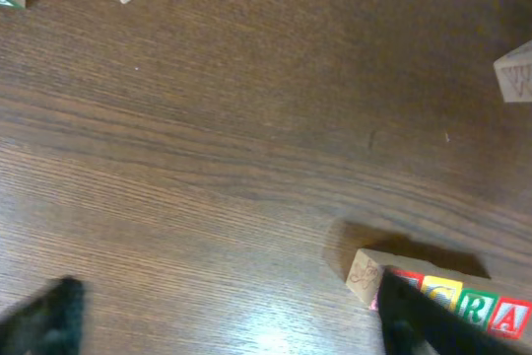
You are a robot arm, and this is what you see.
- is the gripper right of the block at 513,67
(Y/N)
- N
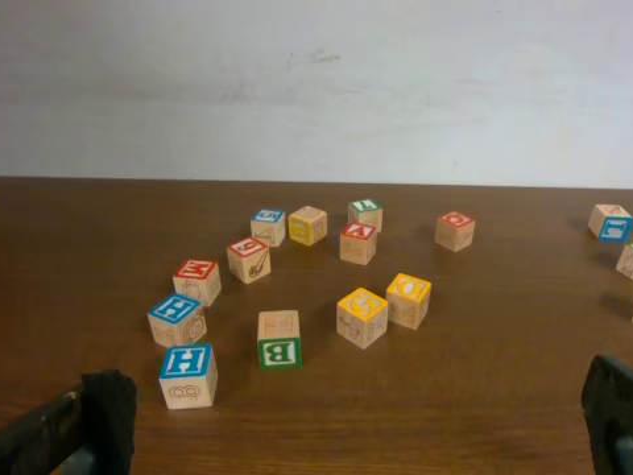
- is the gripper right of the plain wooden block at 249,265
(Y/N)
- Y
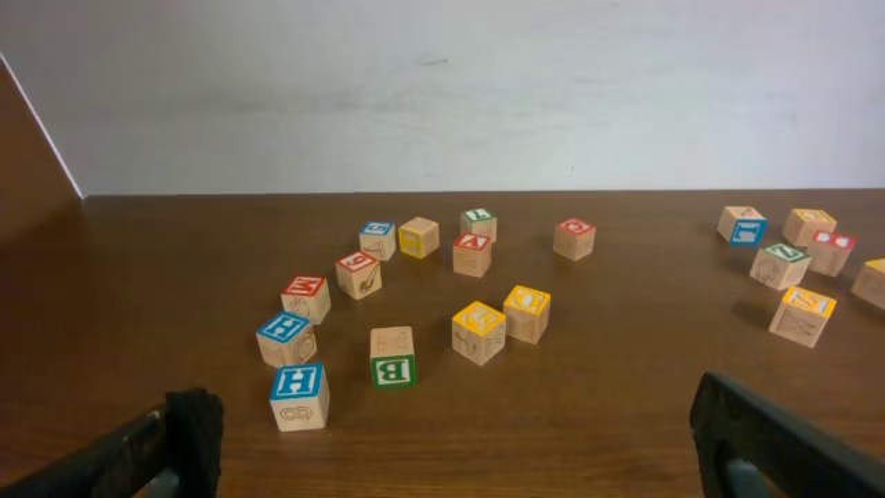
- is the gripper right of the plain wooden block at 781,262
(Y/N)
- N
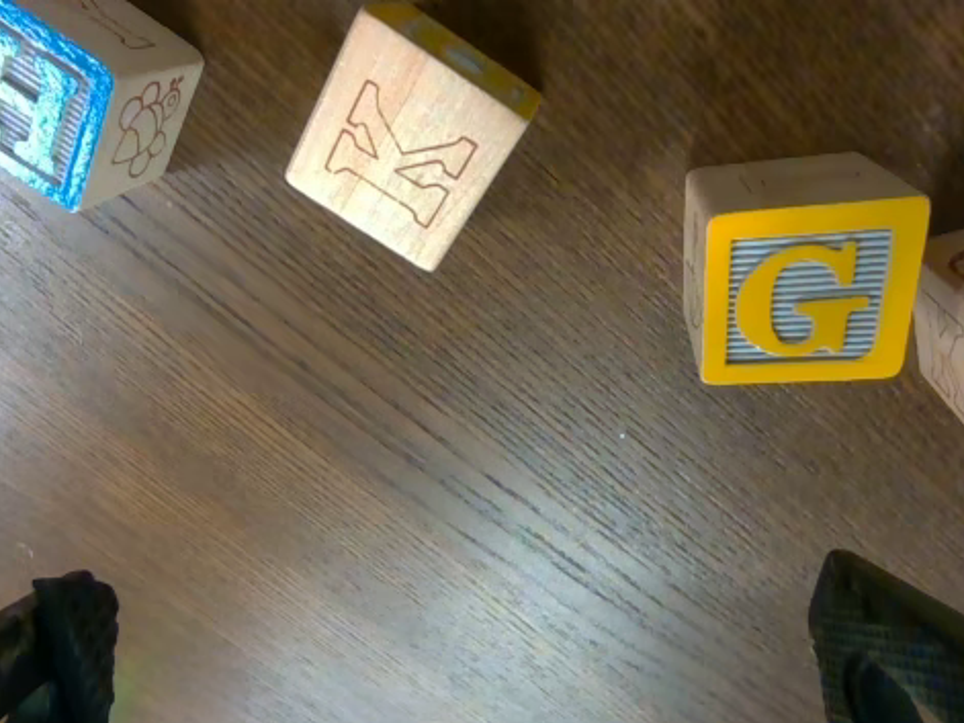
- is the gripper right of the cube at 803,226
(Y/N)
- N
